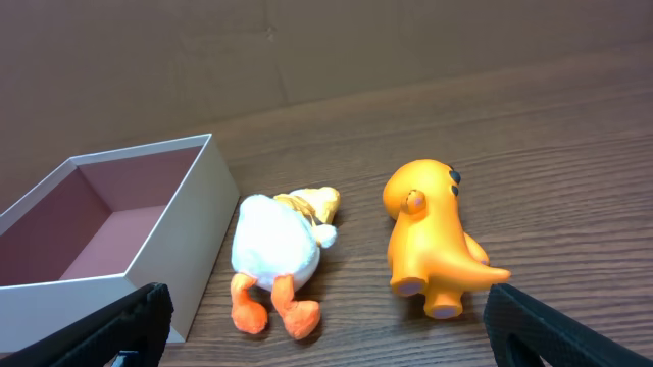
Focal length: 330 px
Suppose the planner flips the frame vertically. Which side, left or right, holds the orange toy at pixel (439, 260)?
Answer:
Right.
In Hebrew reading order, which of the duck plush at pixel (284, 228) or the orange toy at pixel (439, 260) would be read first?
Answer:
The orange toy.
